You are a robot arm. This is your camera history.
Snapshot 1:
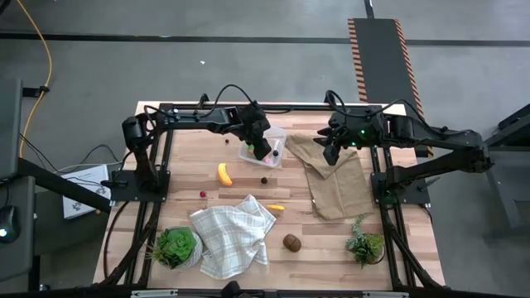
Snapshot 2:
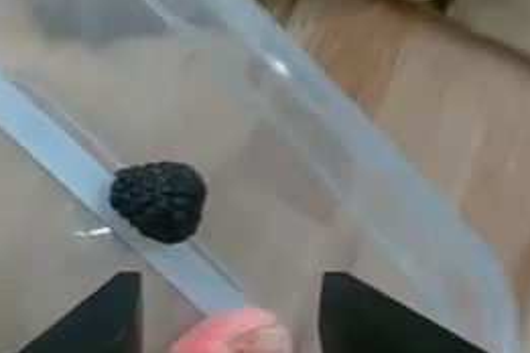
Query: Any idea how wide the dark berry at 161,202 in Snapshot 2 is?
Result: around 2.7 cm
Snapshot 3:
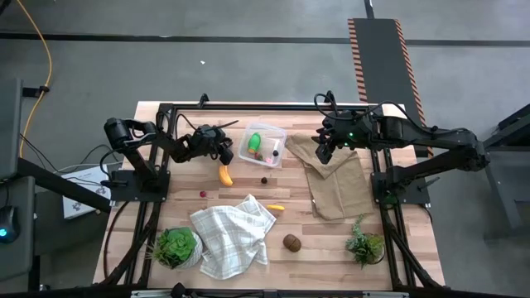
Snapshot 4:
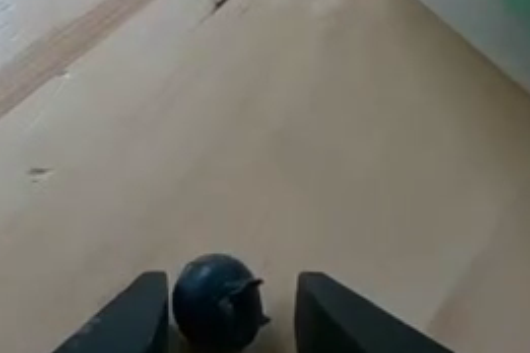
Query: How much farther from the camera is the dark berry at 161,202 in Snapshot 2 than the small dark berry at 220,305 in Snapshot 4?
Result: 8.0 cm
